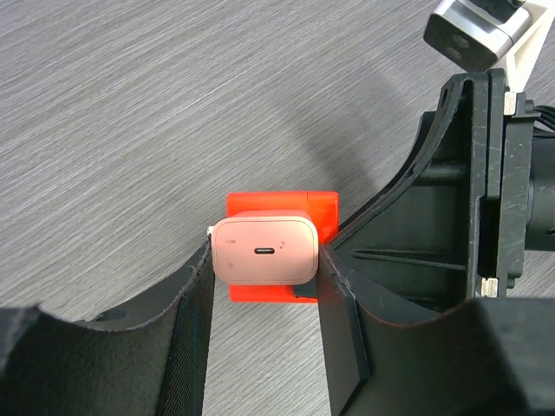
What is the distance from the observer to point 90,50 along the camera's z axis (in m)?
0.283

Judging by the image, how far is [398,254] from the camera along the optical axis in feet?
0.502

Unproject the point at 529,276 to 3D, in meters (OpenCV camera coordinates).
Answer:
(0.217, 0.058, 0.291)

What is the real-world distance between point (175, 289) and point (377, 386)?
2.19 inches

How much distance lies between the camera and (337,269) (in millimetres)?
111

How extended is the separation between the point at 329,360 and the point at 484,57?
6.35 inches

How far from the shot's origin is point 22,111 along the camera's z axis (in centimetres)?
26.8

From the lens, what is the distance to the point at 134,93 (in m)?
0.281

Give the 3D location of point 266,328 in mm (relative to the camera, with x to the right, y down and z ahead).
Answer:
(-9, 91, 261)

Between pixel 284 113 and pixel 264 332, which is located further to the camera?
pixel 284 113

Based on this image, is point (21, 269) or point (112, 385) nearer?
point (112, 385)

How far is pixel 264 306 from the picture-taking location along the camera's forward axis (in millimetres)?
263

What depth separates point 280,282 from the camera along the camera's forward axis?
0.135 m

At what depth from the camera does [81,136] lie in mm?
270

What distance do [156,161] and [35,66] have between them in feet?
0.419

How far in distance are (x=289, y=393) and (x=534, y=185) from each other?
0.692 feet

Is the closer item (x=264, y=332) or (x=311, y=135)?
(x=264, y=332)
